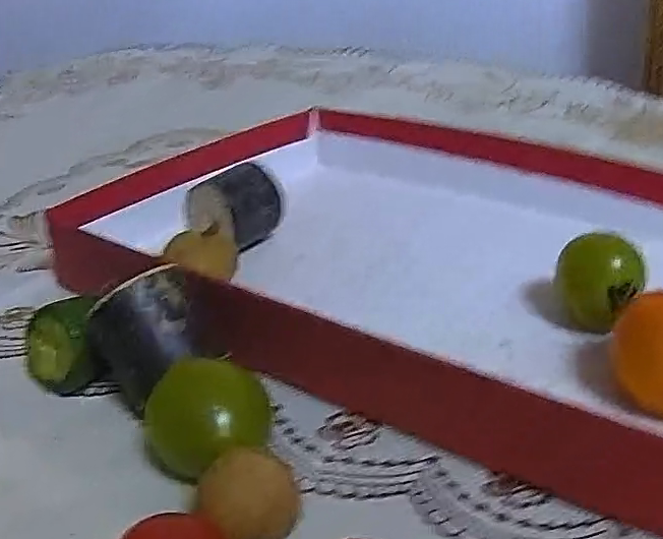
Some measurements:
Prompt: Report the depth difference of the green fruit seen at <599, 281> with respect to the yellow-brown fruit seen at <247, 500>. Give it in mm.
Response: 88mm

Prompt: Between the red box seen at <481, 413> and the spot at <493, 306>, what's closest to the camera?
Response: The red box seen at <481, 413>

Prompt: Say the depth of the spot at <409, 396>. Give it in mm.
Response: 209mm

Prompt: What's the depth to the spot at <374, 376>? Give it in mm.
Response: 213mm

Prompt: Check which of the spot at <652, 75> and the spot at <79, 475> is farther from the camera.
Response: The spot at <652, 75>

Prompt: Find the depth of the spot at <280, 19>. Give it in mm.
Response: 1106mm

